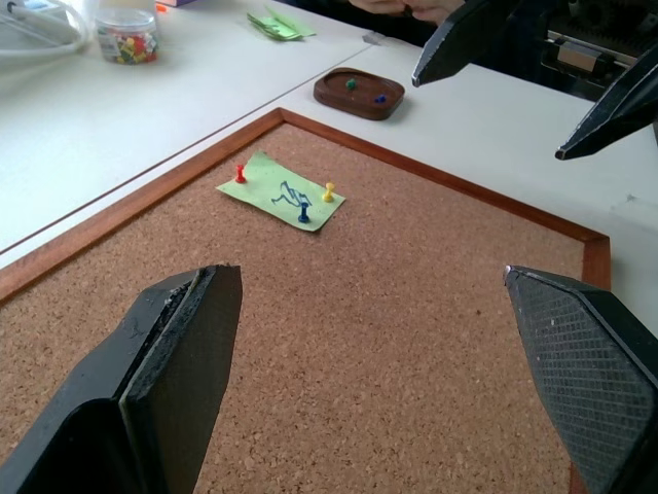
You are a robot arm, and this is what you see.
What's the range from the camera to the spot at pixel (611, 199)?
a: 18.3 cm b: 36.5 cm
b: 36.5 cm

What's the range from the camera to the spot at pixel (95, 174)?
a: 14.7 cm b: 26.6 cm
b: 26.6 cm

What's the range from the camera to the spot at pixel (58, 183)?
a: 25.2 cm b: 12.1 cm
a: 25.2 cm

